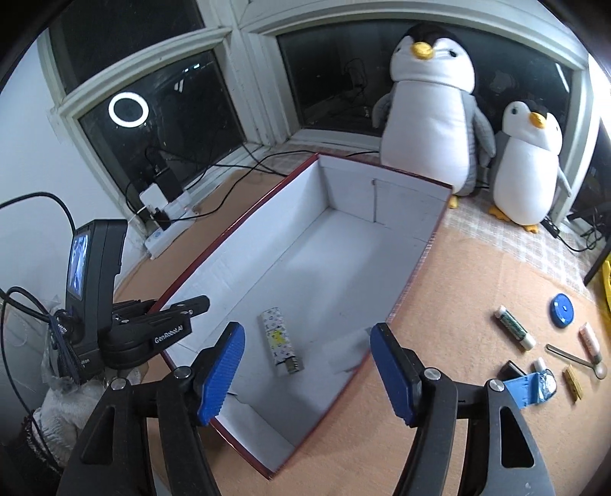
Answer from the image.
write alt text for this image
A gripper with blue-padded fingers reaches over an open box holding a small patterned item, with plush toys by the window behind it.
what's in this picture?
A wrist-camera view of a two-fingered gripper over an open box on a brown-covered surface, with small loose items to the right, a handheld device on the left and stuffed toys near dark windows.
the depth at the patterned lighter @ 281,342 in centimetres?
~24.6 centimetres.
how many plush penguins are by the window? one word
Two
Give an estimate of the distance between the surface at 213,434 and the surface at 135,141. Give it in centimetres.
~54.5 centimetres.
